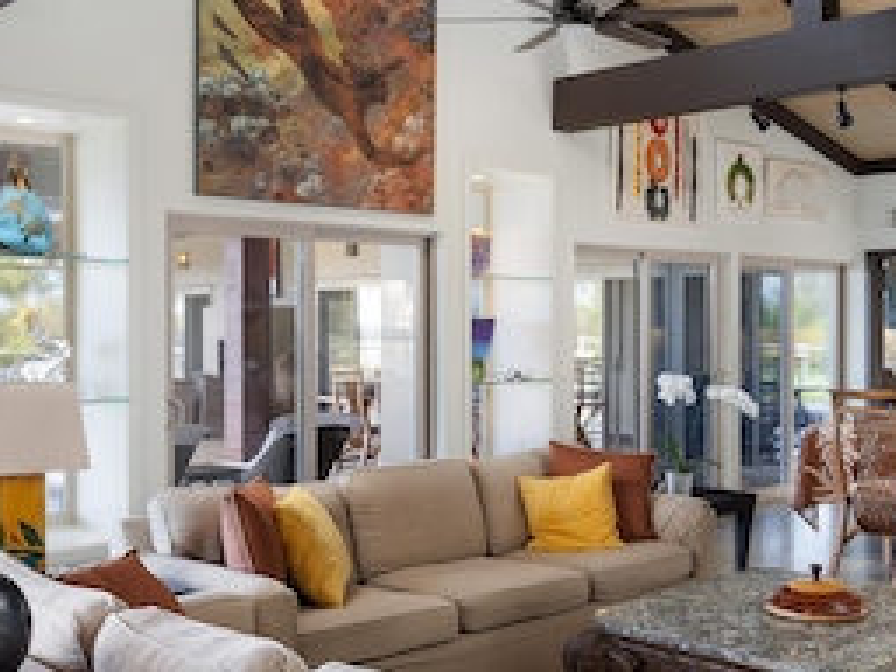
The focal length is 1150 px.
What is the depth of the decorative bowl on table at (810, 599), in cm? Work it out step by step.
Endpoints: (767, 599), (865, 601)
Real span ≈ 31.0 cm
Span in pixels = √((865 − 767)² + (601 − 599)²) = 98 px
Distance = focal length × real span ÷ span in pixels = 1150 × 31.0 ÷ 98 = 363.8 cm
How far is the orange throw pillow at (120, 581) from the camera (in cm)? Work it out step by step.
Endpoints: (69, 570), (183, 611)
Real span ≈ 31.2 cm
Span in pixels = √((183 − 69)² + (611 − 570)²) = 121 px
Distance = focal length × real span ÷ span in pixels = 1150 × 31.2 ÷ 121 = 296.5 cm
